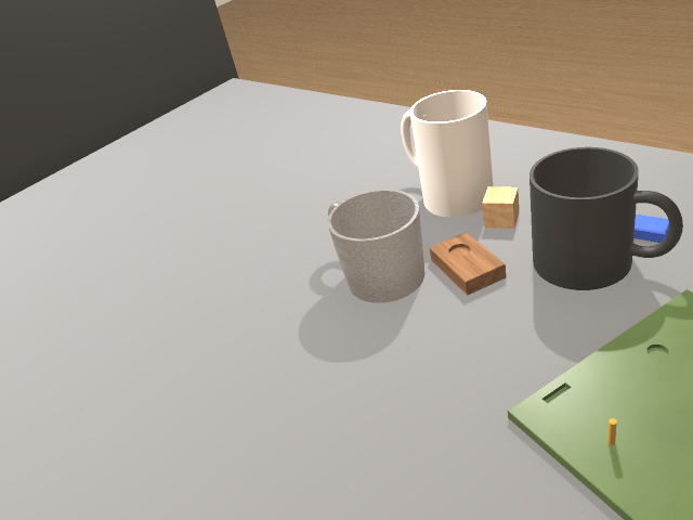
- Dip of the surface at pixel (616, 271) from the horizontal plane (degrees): 90
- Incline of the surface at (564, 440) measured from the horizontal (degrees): 0
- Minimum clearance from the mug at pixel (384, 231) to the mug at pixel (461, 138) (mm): 68
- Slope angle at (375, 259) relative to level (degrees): 87
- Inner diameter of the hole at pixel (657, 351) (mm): 15
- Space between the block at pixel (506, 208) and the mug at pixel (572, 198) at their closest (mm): 38
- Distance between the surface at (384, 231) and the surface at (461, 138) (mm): 117
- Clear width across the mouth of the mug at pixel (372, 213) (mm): 77
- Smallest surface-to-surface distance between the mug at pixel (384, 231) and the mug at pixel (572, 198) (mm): 95
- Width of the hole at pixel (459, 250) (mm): 21
